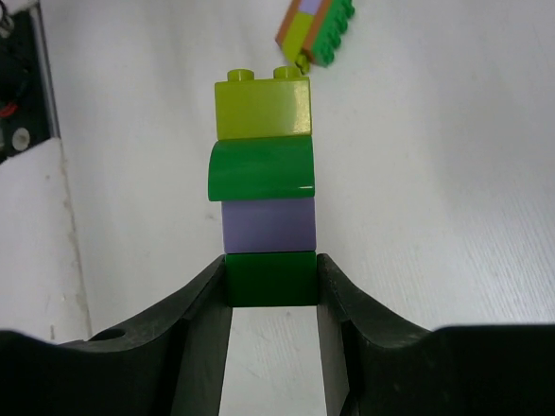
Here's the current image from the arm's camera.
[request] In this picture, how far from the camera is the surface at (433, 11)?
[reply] 33.4 cm
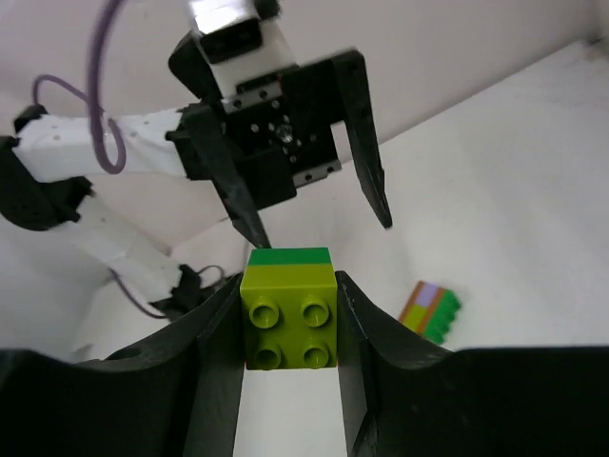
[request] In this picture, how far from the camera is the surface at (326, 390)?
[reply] 50.4 cm
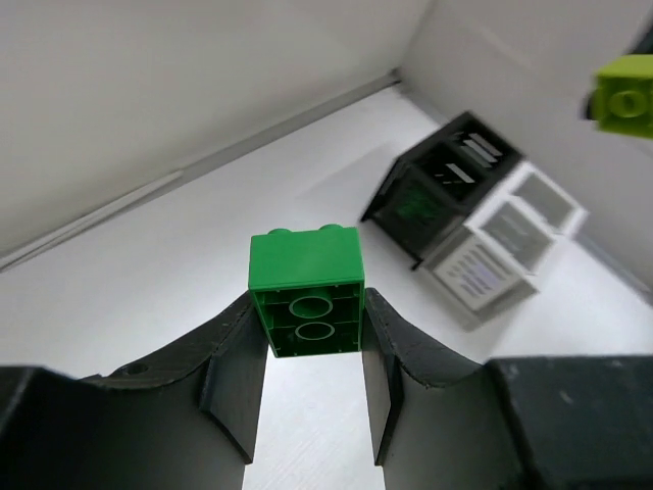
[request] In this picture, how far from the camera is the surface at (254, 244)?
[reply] 11.8 cm
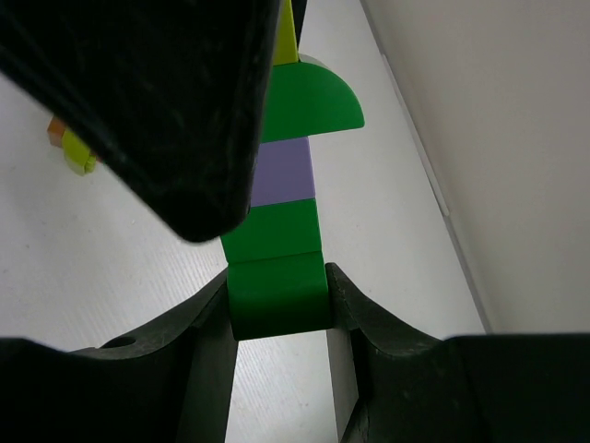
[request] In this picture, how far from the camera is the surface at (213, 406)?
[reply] 9.2 cm
